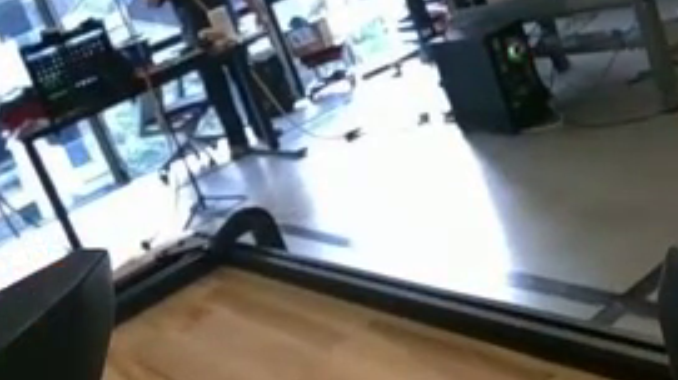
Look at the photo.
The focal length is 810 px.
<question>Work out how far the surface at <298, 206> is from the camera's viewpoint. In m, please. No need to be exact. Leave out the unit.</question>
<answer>4.25</answer>
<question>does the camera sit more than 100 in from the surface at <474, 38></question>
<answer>yep</answer>
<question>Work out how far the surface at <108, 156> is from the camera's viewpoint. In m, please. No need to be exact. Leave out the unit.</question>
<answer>4.96</answer>
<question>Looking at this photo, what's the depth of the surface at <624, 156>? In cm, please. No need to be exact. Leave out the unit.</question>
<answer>331</answer>
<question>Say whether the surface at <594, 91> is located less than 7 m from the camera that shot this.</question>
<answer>yep</answer>
